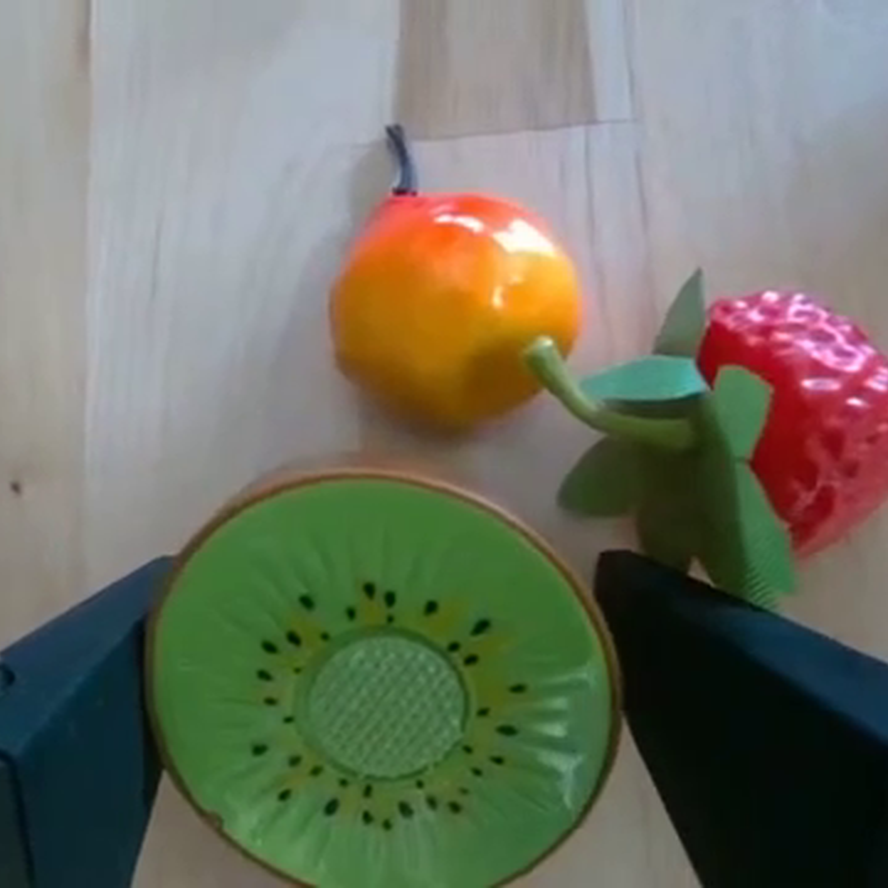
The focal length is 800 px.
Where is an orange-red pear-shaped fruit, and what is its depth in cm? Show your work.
Location: (457, 302)
Opposite edges: (378, 395), (504, 201)
Apparent size = √((504 - 378)² + (395 - 201)²) = 231 px
Actual size ≈ 2.9 cm
Depth = focal length × actual size / apparent size = 800 × 2.9 / 231 = 10.0 cm
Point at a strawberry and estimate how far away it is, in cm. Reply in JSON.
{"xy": [805, 423], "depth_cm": 8.5}
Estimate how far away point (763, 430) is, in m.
0.086
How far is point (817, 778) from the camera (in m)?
0.066
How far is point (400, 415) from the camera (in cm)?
11.8
